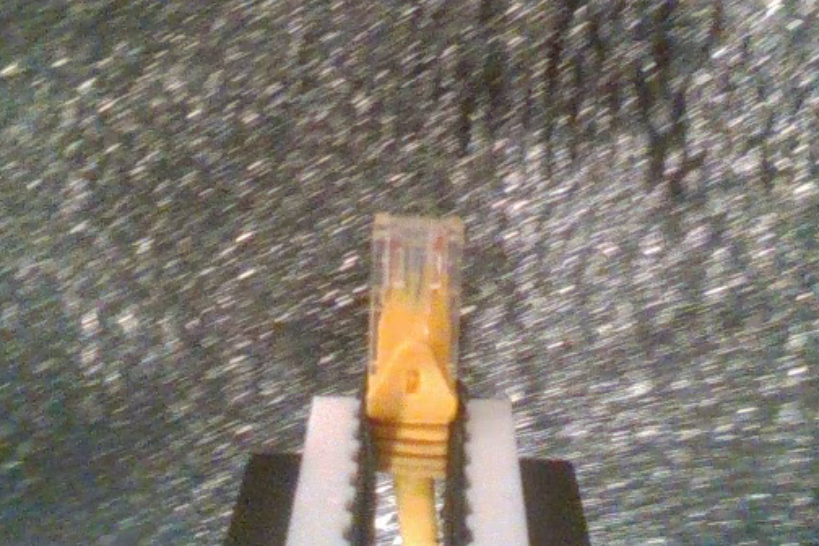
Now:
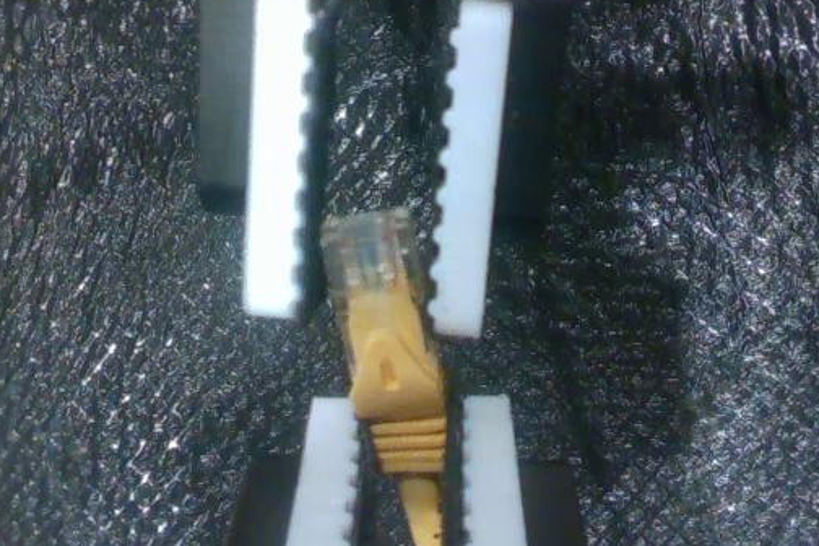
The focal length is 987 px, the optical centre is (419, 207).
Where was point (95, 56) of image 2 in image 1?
out of view
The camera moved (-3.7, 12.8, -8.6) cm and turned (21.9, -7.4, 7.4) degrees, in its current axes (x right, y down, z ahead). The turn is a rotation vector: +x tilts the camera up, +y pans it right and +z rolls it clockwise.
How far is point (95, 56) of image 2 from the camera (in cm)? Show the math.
Match in image 1: out of view, so can't triangulate
Depth ≈ 39.5 cm
